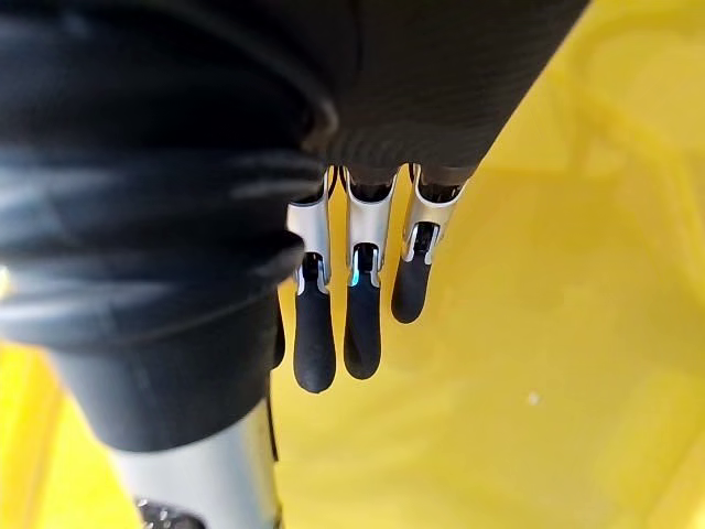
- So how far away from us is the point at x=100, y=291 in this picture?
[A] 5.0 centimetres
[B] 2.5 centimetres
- [A]
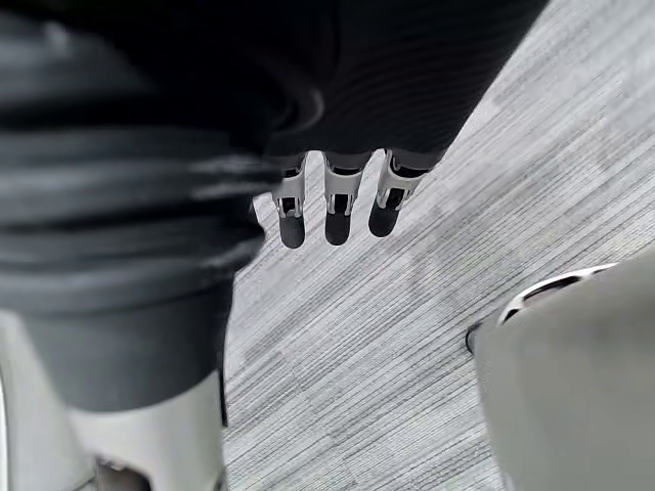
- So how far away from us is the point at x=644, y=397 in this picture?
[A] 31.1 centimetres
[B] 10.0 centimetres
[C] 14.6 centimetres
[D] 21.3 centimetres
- [C]
